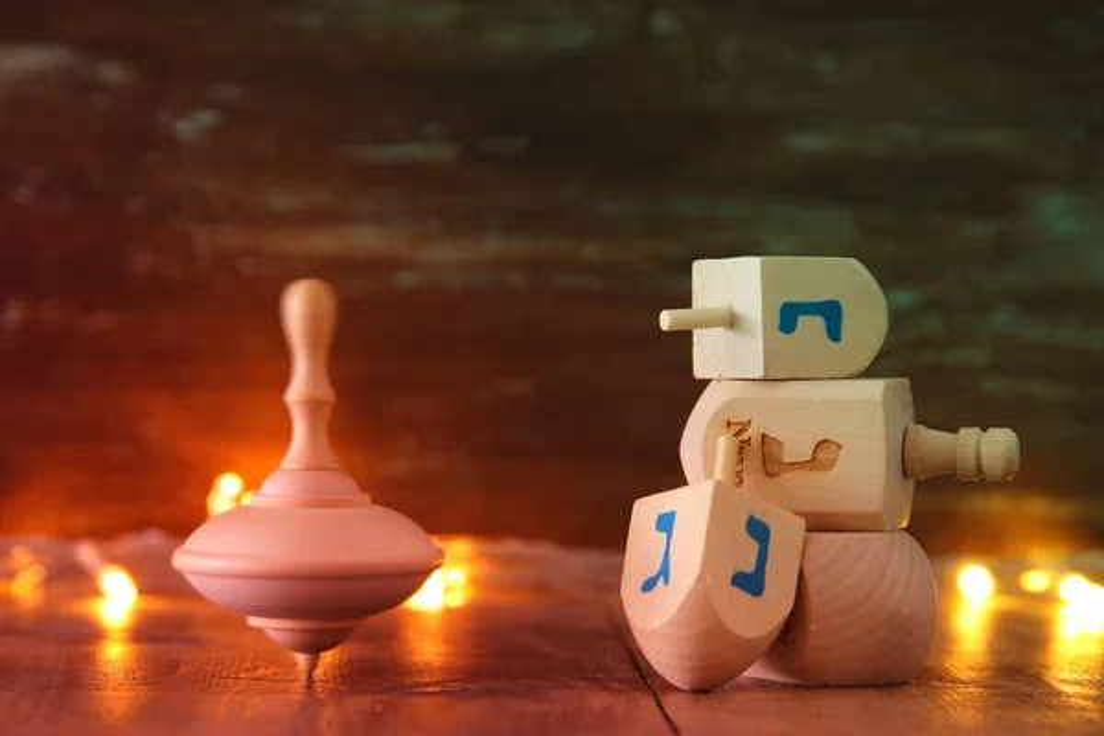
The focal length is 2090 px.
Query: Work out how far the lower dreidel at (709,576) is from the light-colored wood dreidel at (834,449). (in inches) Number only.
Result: 1.7
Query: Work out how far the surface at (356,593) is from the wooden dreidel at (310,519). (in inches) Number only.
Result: 0.7
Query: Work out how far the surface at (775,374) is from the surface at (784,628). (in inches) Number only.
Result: 2.0
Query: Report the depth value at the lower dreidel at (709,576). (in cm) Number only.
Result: 38.7
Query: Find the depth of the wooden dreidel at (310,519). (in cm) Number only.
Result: 38.9
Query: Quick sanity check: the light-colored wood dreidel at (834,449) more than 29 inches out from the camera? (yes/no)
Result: no
